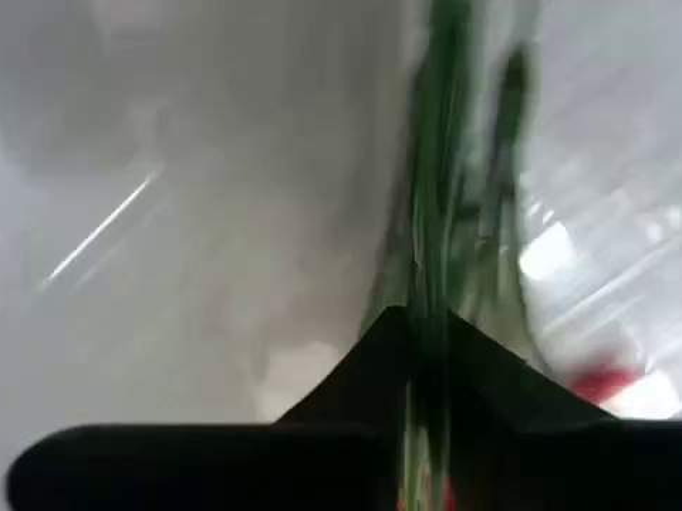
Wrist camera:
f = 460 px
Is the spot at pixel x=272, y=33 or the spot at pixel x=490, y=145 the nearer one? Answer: spot at pixel x=272, y=33
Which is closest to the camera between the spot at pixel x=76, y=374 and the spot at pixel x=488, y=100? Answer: spot at pixel x=488, y=100
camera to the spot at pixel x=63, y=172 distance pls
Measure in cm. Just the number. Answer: 10
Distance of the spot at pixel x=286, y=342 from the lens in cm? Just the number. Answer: 15
